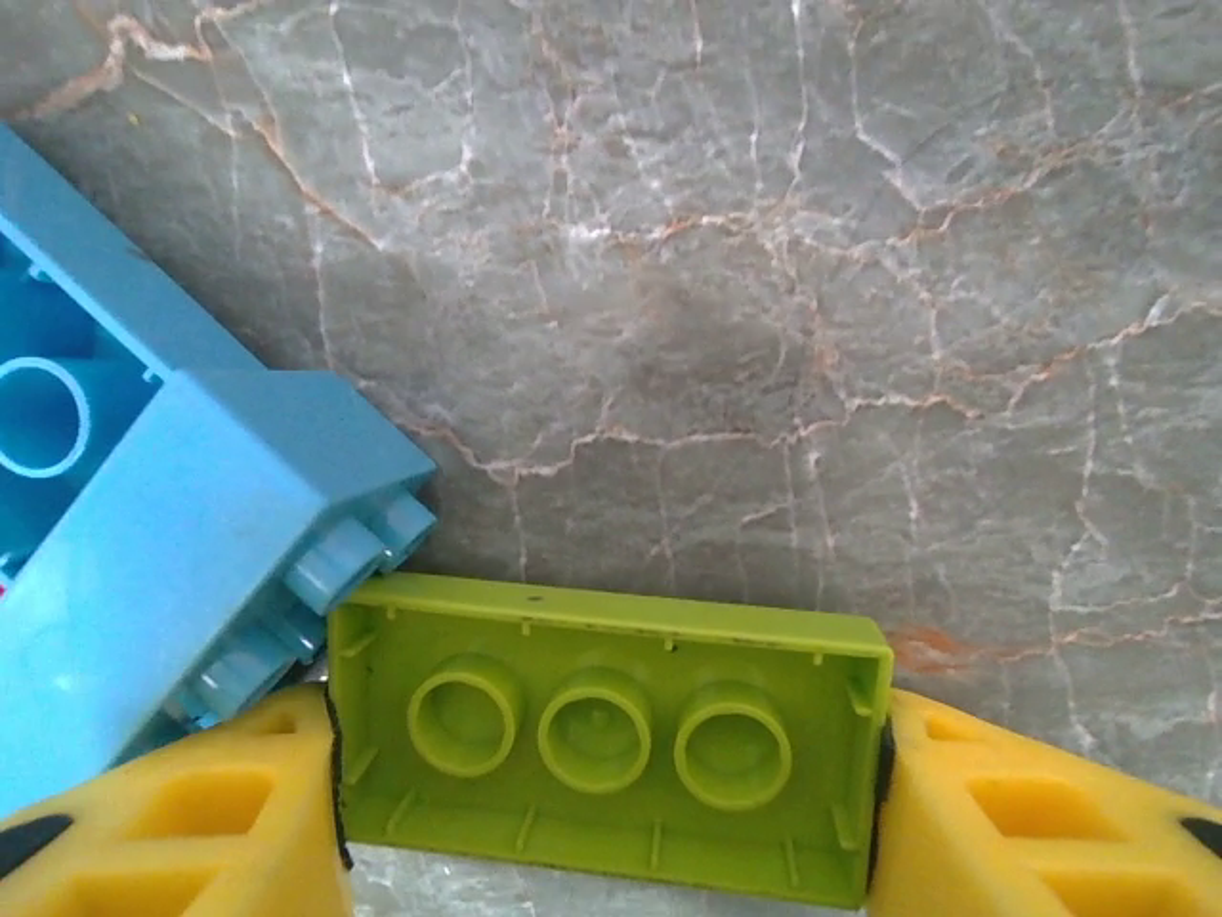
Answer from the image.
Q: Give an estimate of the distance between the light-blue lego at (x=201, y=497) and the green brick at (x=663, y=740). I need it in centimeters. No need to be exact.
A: 6 centimeters
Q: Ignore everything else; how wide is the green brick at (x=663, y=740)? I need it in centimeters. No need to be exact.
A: 3 centimeters
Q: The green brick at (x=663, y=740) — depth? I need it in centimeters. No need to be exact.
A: 9 centimeters
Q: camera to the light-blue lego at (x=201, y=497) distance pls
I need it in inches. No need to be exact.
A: 3 inches
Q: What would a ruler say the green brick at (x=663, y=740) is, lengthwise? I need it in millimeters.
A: 59 millimeters
